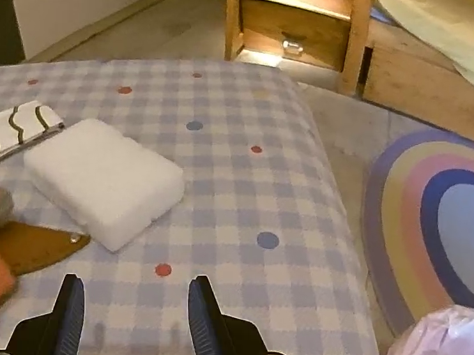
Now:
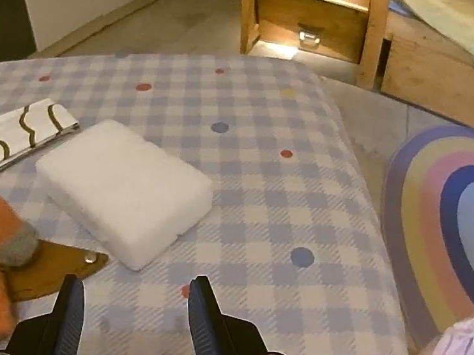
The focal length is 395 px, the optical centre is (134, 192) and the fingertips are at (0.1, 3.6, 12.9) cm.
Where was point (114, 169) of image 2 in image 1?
[95, 162]
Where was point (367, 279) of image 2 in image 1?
[331, 260]
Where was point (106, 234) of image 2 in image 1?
[86, 218]
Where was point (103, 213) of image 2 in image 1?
[84, 199]
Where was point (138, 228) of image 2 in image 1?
[116, 213]
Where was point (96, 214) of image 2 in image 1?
[77, 200]
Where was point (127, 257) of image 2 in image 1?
[105, 238]
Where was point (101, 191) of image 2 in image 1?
[83, 181]
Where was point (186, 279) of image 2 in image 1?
[160, 259]
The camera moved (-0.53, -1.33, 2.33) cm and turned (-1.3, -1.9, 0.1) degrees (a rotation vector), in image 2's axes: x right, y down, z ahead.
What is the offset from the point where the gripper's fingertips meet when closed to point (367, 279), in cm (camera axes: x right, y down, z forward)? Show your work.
Match in image 1: (331, 260)
Lens distortion: too large to triangulate
Estimated depth ≈ 20.3 cm
Right of the camera ≈ 14.0 cm
Down from the camera ≈ 5.2 cm
Offset = (right, down, depth) - fingertips = (14.0, 5.2, 20.3) - (0.1, 3.6, 12.9) = (13.9, 1.6, 7.4) cm
Between the fingers? no
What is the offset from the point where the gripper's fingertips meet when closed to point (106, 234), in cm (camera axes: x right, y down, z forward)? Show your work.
Match in image 1: (86, 218)
Lens distortion: small
Corrected for the turn = (86, 218) rotated by (1.3, 1.9, -0.1) degrees = (99, 209)
Shift in y = 209 - 234 = -25 px
Pixels from centre = 209 - 192 = 17 px
Depth = (focal length × move down - pixels from centre × move ahead) / shift = (395 × (-1.33) - 17 × 2.33) / (-25) = (-525.35 - 39.61) / (-25) = -564.96 / (-25) = 22.6 cm
Right of the camera = (x - centre x) × depth / focal length = (106 - 134) × 22.6 / 395 = -1.6 cm
Down from the camera = (y - centre y) × depth / focal length = (234 - 192) × 22.6 / 395 = 2.4 cm
Offset = (right, down, depth) - fingertips = (-1.6, 2.4, 22.6) - (0.1, 3.6, 12.9) = (-1.7, -1.2, 9.7) cm
Between the fingers? no
